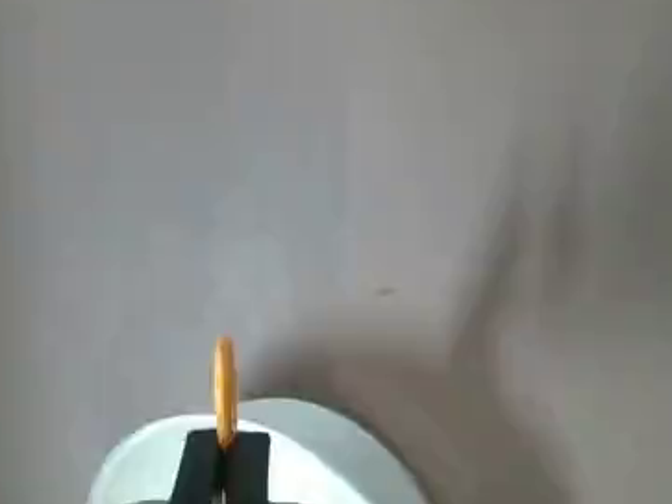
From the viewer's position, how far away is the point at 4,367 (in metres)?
0.311

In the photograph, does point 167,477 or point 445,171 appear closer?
point 445,171

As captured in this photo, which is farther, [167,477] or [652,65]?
[167,477]

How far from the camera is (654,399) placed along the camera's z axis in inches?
8.08

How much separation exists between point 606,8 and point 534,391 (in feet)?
0.358

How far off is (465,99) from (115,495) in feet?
0.574

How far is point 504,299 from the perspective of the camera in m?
0.216

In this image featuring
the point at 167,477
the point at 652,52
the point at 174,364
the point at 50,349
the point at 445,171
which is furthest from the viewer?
the point at 50,349

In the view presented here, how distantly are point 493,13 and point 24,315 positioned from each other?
8.84 inches

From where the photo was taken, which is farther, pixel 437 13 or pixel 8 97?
pixel 8 97

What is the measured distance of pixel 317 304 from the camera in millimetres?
241

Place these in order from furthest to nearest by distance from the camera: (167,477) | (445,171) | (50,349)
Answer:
(50,349) > (167,477) > (445,171)

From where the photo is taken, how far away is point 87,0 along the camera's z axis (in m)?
0.257

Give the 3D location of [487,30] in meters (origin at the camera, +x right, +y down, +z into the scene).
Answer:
(0.043, -0.063, 0.204)

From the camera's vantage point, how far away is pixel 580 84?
0.646 ft

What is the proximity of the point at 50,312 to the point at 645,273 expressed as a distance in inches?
8.81

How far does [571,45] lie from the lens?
19.6 centimetres

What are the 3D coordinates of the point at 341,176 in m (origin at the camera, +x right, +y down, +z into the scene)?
(0.001, -0.024, 0.230)

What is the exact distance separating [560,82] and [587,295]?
59 mm

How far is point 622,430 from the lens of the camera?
8.28 inches

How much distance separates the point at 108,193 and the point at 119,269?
3.0 cm

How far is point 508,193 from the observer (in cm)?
21.0

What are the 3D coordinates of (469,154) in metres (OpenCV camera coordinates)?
(0.038, -0.029, 0.213)
